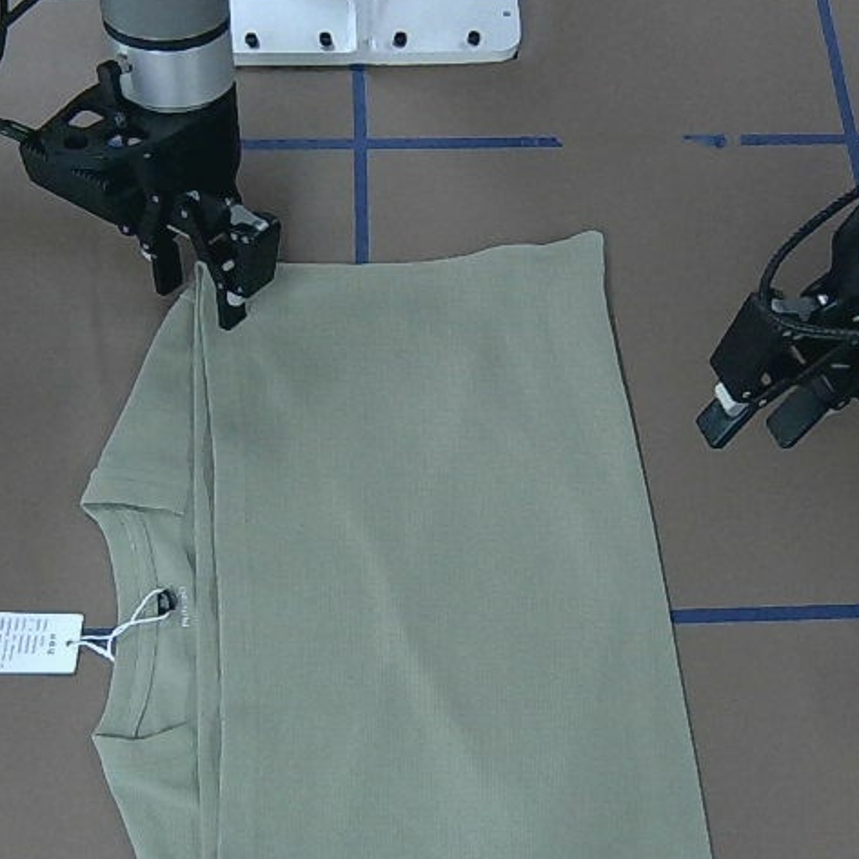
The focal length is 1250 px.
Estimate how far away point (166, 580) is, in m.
0.833
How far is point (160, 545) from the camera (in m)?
0.841
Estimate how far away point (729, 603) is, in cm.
85.1
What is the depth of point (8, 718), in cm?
79.8
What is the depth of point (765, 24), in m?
1.070
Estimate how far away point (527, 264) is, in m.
0.936
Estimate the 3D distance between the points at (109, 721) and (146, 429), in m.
0.205
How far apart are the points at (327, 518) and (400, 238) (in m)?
0.240
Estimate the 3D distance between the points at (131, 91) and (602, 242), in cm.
37.0
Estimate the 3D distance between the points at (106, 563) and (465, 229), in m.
0.371
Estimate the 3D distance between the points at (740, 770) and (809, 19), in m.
0.649
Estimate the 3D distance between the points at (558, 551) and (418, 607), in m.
0.104
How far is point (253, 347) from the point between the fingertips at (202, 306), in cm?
5.0
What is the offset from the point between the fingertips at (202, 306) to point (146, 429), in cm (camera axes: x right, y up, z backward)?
-3.3, -9.1, 3.3
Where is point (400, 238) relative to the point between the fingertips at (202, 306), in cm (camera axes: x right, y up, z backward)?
14.2, 5.8, -5.1
